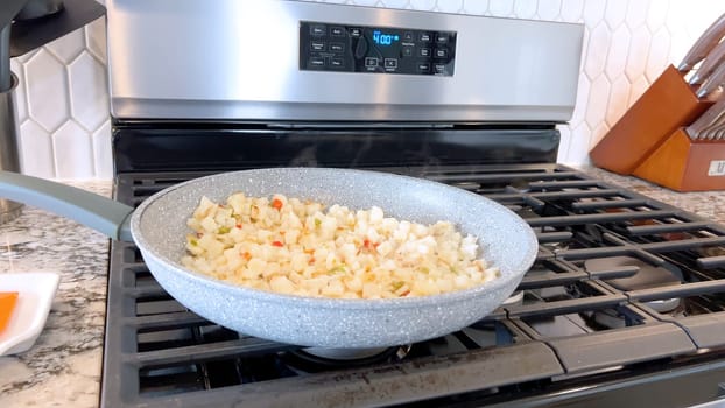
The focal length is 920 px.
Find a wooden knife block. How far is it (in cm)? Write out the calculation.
Location: (649, 122)
Edge pixels: (602, 167), (690, 86)
Size in the image = √((690 − 602)² + (167 − 86)²) = 120 px
Actual size ≈ 17.2 cm
Depth = focal length × actual size / size in the image = 920 × 17.2 / 120 = 131.9 cm
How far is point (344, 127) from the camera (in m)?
1.187
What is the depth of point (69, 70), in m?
1.112
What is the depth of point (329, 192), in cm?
95.6
